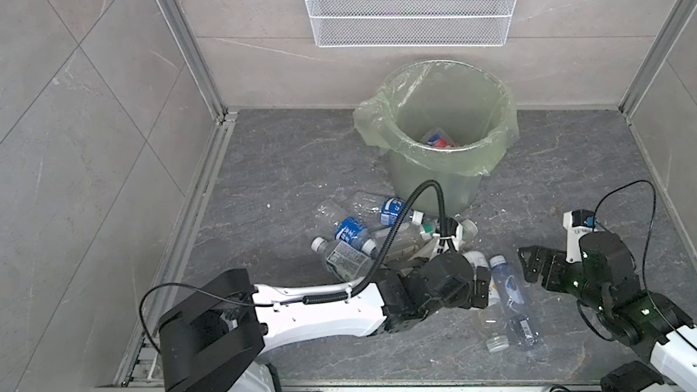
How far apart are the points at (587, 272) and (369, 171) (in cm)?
59.1
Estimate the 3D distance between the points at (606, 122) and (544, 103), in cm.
17.7
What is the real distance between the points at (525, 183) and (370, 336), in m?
0.624
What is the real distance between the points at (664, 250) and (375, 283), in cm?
72.6
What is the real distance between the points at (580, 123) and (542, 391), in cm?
70.6
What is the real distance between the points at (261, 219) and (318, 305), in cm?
55.4
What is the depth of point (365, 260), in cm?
87.7
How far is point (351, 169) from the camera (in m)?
1.100
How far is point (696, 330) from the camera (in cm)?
55.0
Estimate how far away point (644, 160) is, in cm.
118.0
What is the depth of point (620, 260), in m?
0.609
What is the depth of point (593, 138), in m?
1.168
